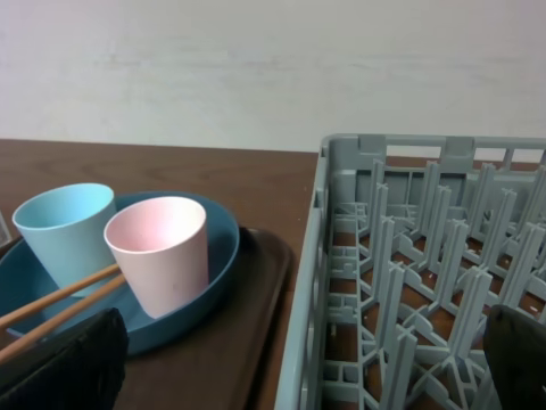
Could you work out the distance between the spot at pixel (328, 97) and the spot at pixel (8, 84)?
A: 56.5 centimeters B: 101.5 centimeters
A

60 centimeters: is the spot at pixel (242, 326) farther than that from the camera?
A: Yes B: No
B

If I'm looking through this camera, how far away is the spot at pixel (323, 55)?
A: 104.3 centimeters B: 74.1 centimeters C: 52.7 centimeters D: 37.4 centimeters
C

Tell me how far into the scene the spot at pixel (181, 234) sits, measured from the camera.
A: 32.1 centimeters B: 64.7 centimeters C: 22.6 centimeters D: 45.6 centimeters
A

